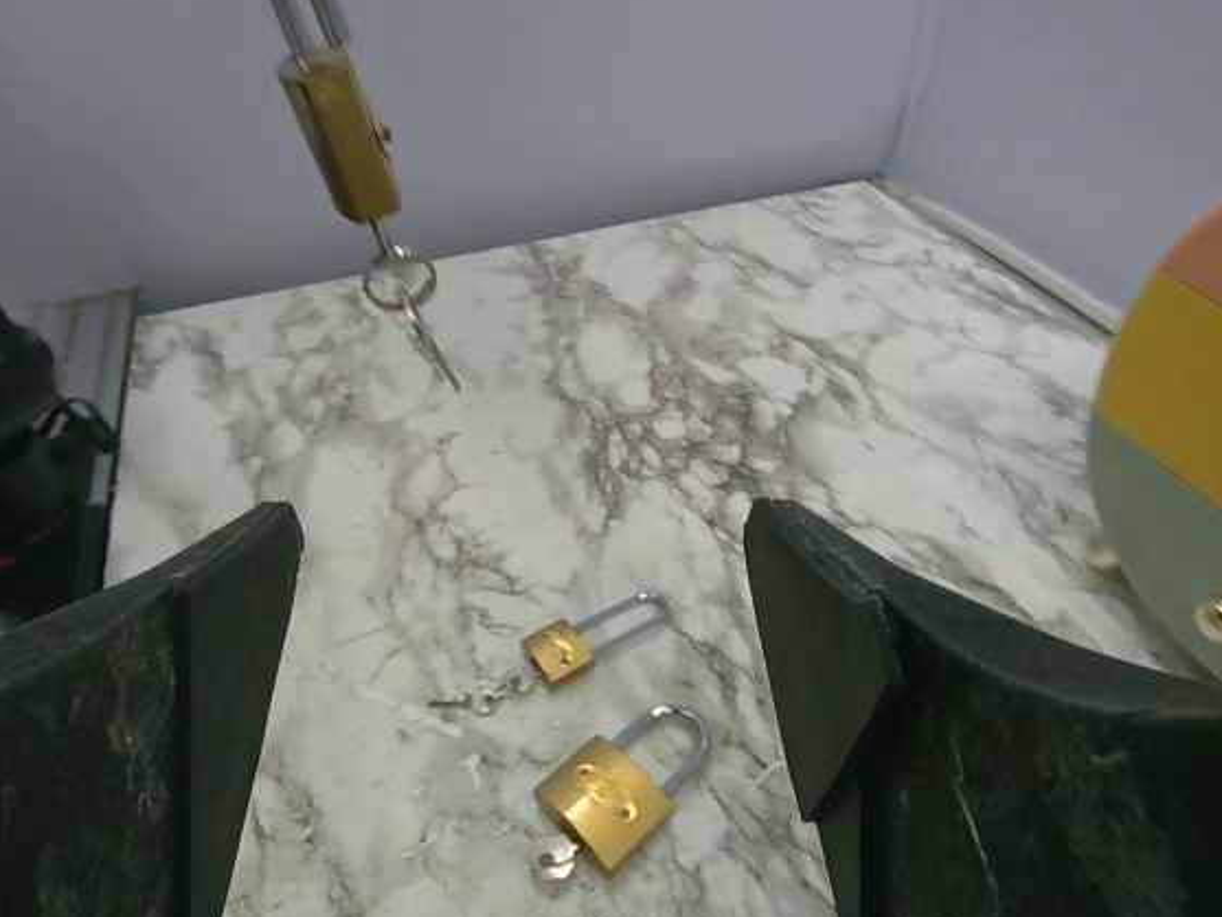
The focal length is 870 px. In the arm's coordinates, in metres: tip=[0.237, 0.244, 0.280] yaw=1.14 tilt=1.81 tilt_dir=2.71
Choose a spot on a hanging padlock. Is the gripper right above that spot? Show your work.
Hanging padlock: pixel (341, 130)
Going straight down, the gripper lands: below the picture
Offset right in the picture ~ -0.032 m
Offset up in the picture ~ 0.048 m
Picture right, in the arm's axes = (cos(yaw), sin(yaw)) = (cos(1.14), sin(1.14)) = (0.418, 0.909)
Picture up, in the arm's axes = (-sin(yaw), cos(yaw)) = (-0.909, 0.418)
Move = offset right * picture right + offset up * picture up = -0.032 * (0.418, 0.909) + 0.048 * (-0.909, 0.418) = (-0.057, -0.009) m
New position = tip + move = (0.237, 0.244) + (-0.057, -0.009) = (0.180, 0.235) m
Length of the move = sqrt((-0.057)**2 + (-0.009)**2) = 0.058 m
Lined up (within 0.02 m)? 0.058 >= 0.02, so no
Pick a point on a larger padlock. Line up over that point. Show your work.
Larger padlock: pixel (608, 799)
Going straight down, the gripper lands: below the picture
Offset right in the picture ~ 0.022 m
Offset up in the picture ~ 0.086 m
Picture right, in the arm's axes = (cos(yaw), sin(yaw)) = (cos(1.14), sin(1.14)) = (0.418, 0.909)
Picture up, in the arm's axes = (-sin(yaw), cos(yaw)) = (-0.909, 0.418)
Move = offset right * picture right + offset up * picture up = 0.022 * (0.418, 0.909) + 0.086 * (-0.909, 0.418) = (-0.069, 0.056) m
New position = tip + move = (0.237, 0.244) + (-0.069, 0.056) = (0.168, 0.300) m
Length of the move = sqrt((-0.069)**2 + 0.056**2) = 0.089 m
Lined up before the move (within 0.02 m)? 0.089 >= 0.02, so no
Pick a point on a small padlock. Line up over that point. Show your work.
Small padlock: pixel (560, 648)
Going straight down, the gripper lands: below the picture
Offset right in the picture ~ 0.002 m
Offset up in the picture ~ 0.167 m
Picture right, in the arm's axes = (cos(yaw), sin(yaw)) = (cos(1.14), sin(1.14)) = (0.418, 0.909)
Picture up, in the arm's axes = (-sin(yaw), cos(yaw)) = (-0.909, 0.418)
Move = offset right * picture right + offset up * picture up = 0.002 * (0.418, 0.909) + 0.167 * (-0.909, 0.418) = (-0.151, 0.072) m
New position = tip + move = (0.237, 0.244) + (-0.151, 0.072) = (0.086, 0.316) m
Length of the move = sqrt((-0.151)**2 + 0.072**2) = 0.167 m
Lined up before the move (within 0.02 m)? 0.167 >= 0.02, so no
